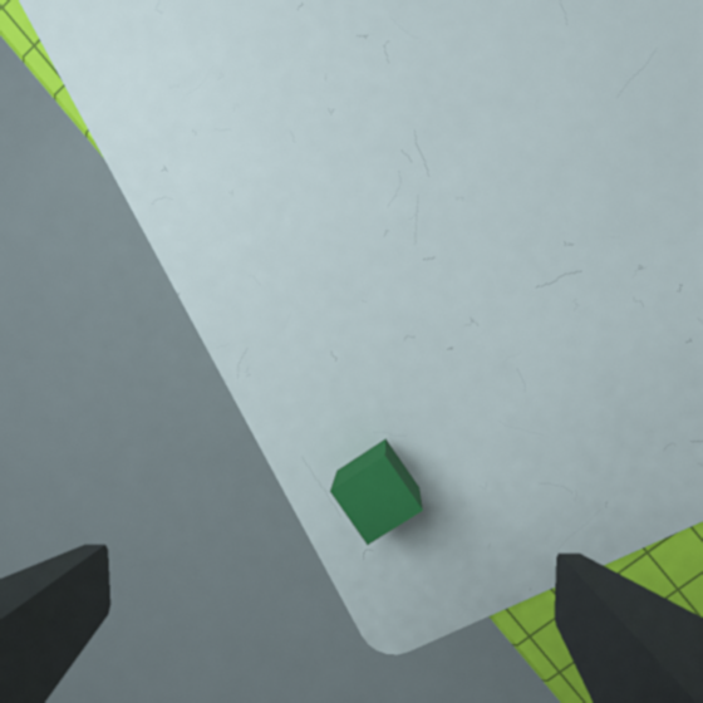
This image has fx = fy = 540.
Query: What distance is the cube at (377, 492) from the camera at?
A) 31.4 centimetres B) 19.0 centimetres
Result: B
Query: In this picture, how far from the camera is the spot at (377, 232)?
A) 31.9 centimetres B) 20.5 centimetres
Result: B
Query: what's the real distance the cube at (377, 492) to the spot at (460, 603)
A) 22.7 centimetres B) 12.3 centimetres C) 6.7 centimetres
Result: C
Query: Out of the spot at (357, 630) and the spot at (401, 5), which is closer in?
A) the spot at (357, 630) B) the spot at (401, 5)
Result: B
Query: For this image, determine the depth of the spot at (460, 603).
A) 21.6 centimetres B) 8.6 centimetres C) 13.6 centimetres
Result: A
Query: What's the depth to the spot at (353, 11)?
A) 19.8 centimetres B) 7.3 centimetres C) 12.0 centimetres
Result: A
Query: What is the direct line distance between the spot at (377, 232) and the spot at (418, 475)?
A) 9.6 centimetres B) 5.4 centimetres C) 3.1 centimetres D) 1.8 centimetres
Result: A
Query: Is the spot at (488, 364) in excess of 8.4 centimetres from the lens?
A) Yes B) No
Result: A
